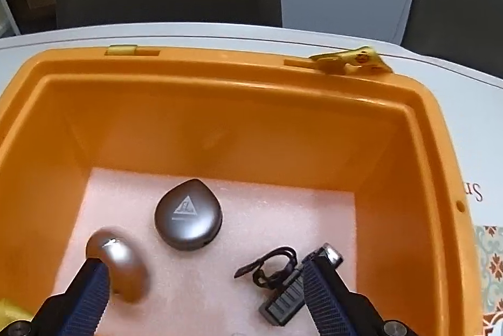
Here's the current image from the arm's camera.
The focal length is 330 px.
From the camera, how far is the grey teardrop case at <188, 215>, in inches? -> Around 10.3 inches
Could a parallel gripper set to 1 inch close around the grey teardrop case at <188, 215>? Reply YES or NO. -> NO
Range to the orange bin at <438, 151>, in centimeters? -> Around 15.9 centimeters
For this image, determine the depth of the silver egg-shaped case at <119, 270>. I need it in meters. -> Around 0.200 meters
